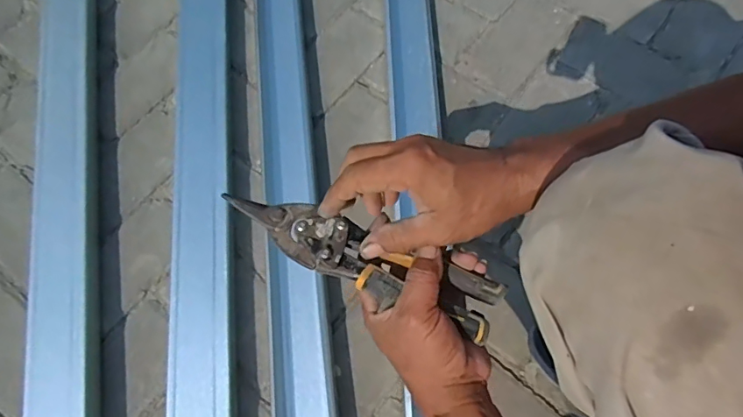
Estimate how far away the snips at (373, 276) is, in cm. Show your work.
Endpoints: (221, 194), (500, 299)
Real size ≈ 24.6 cm
Apparent size = √((500 − 221)² + (299 − 194)²) = 298 px
Focal length ≈ 500 px
Depth = focal length × real size / apparent size = 500 × 24.6 / 298 = 41.3 cm
